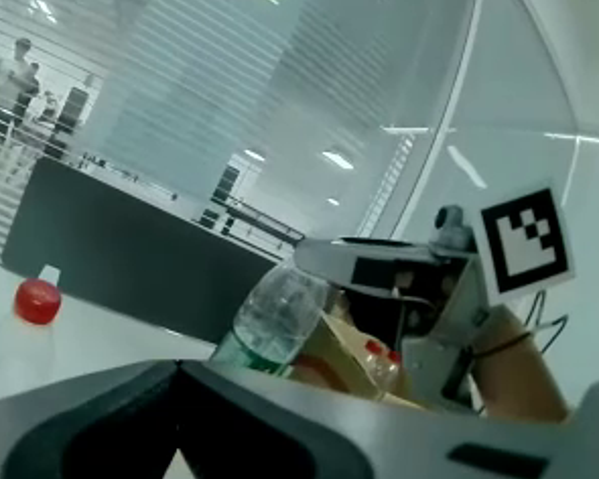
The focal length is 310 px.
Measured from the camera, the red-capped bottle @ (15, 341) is 139 millimeters away.
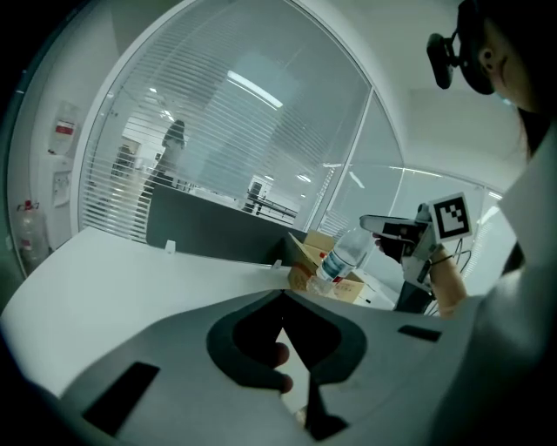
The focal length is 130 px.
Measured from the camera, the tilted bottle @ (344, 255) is 239 millimeters away.
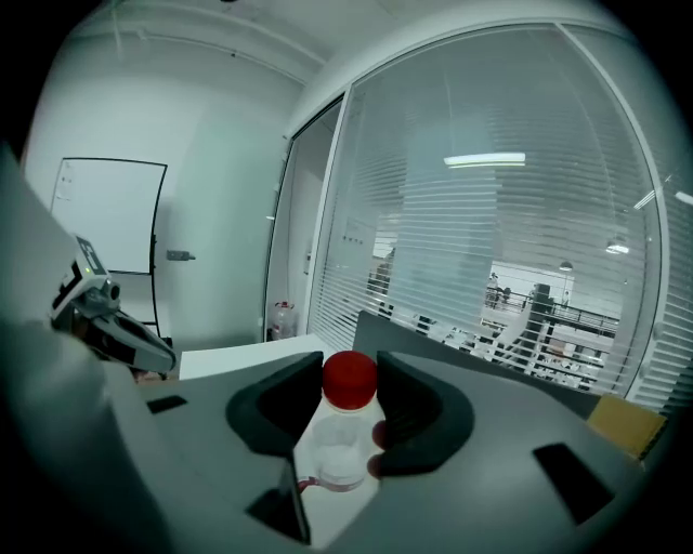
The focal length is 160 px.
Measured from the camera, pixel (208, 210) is 1064 millimeters away.
